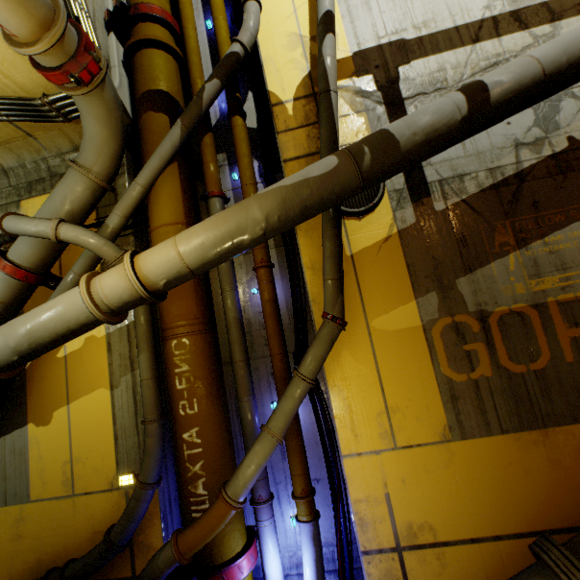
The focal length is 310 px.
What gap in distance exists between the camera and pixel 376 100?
4401 millimetres

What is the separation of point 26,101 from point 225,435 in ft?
16.5

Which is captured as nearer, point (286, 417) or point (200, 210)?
point (286, 417)

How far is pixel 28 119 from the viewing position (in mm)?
4121

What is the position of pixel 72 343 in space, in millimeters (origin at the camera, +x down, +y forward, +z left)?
(773, 4454, 3183)

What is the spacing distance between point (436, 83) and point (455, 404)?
14.3 ft

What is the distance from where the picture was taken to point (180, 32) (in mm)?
5172

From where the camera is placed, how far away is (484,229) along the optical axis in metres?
3.98

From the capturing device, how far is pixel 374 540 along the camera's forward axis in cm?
366

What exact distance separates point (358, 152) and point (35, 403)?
5.47 m

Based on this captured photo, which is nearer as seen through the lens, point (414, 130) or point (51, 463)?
point (414, 130)

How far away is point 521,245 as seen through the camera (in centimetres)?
390

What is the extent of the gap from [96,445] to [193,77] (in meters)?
5.70

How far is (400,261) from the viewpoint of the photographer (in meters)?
4.05

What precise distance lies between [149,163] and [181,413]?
3.40 meters

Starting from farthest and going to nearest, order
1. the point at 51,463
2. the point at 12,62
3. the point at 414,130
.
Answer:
the point at 51,463
the point at 12,62
the point at 414,130

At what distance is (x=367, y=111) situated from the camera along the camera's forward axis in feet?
14.4

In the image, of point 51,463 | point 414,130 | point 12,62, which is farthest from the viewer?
point 51,463

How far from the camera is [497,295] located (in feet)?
12.7

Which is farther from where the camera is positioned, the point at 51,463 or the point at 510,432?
the point at 51,463

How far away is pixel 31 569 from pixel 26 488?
3.29 feet

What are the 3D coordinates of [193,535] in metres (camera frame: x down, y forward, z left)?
(2.58, 3.27, 1.02)

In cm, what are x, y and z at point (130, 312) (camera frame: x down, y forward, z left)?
(32, 441, 232)
